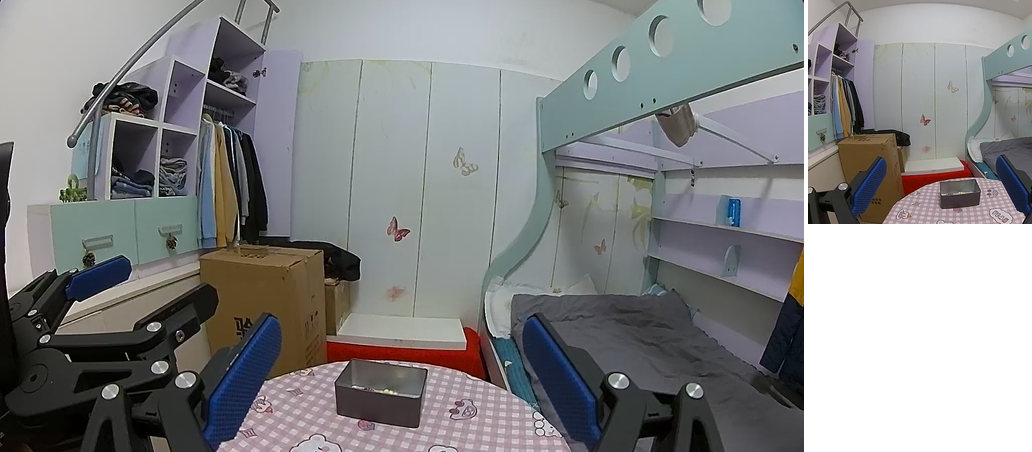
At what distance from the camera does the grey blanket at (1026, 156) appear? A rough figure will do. ~1.0 m
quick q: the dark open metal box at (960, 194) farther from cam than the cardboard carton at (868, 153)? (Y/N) N
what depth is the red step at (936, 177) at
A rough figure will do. ~1.3 m
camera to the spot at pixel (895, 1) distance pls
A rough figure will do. ~1.5 m
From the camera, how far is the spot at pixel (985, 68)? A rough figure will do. ~1.5 m
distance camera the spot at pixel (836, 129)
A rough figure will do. ~1.1 m
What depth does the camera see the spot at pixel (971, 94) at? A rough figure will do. ~1.6 m
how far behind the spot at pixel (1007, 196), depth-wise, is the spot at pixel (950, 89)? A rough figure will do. ~1.2 m
